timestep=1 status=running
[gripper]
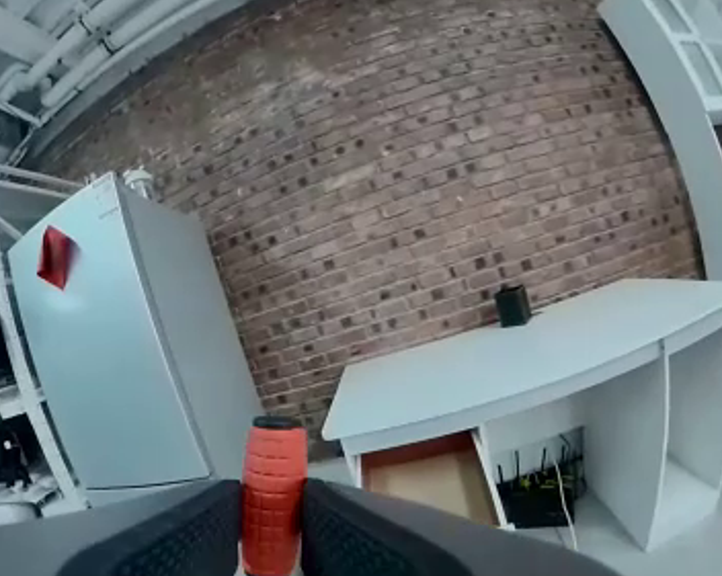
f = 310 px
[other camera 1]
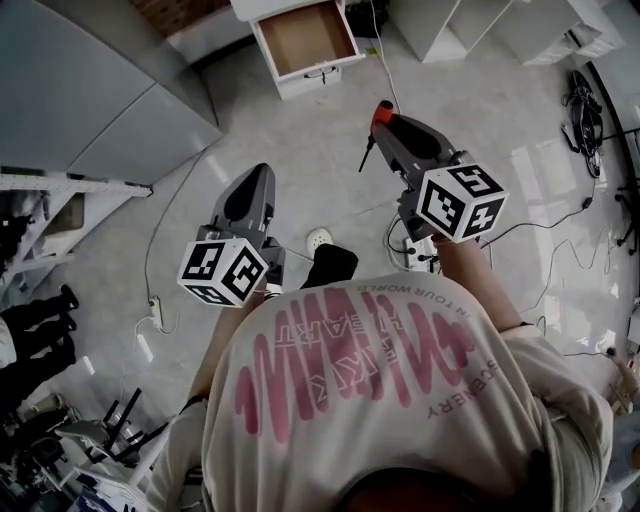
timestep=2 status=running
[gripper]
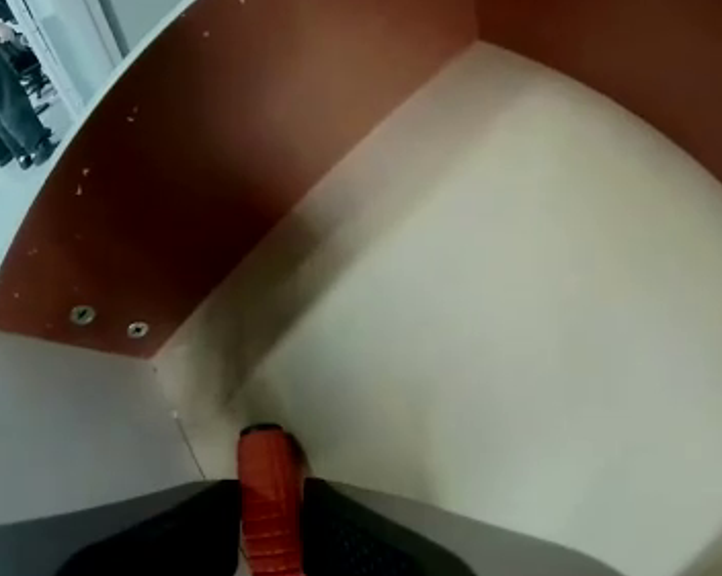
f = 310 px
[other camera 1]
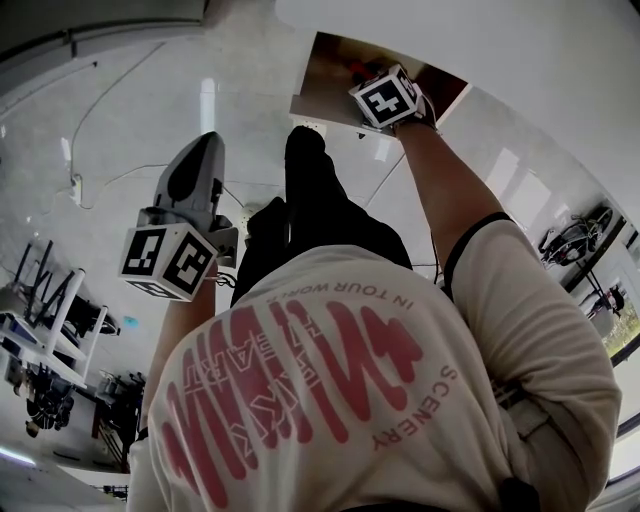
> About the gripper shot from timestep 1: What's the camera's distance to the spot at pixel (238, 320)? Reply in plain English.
It's roughly 4.1ft from the lens.
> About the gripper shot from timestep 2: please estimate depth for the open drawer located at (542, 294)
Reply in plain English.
It's about 0.4ft away.
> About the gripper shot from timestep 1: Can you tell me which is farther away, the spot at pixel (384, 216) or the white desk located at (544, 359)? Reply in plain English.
The spot at pixel (384, 216), it's more distant.
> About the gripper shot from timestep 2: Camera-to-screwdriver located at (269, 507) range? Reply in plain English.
The depth is 0.3ft.
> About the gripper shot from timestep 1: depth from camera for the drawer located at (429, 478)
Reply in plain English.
Close to 2.4ft.
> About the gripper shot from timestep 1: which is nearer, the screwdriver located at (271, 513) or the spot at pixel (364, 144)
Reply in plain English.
The screwdriver located at (271, 513).
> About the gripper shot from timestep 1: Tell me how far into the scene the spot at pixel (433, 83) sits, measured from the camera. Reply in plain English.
About 4.0ft from the camera.
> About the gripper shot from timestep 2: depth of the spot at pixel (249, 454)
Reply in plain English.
Depth: 0.3ft.
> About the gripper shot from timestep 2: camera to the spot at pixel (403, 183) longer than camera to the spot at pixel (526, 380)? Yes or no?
Yes
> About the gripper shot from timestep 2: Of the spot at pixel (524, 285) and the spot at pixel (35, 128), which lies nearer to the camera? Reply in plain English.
Pretty sure it's the spot at pixel (524, 285).
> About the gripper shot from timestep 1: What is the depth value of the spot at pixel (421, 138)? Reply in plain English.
The spot at pixel (421, 138) sits about 4.0ft away.
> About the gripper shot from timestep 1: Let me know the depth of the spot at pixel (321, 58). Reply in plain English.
4.0ft or so.
